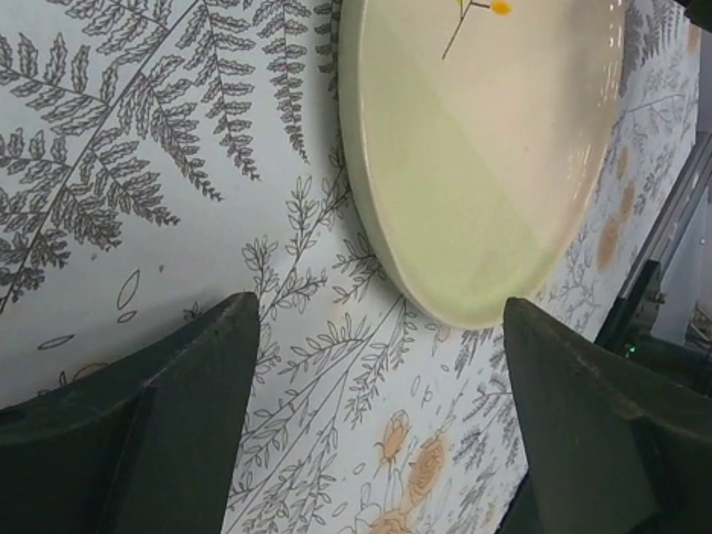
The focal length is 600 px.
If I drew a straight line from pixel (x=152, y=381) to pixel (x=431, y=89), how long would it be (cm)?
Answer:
14.0
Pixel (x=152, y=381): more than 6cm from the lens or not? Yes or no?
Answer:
Yes
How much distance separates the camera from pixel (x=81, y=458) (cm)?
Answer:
6.7
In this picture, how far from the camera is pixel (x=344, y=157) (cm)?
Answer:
18.1
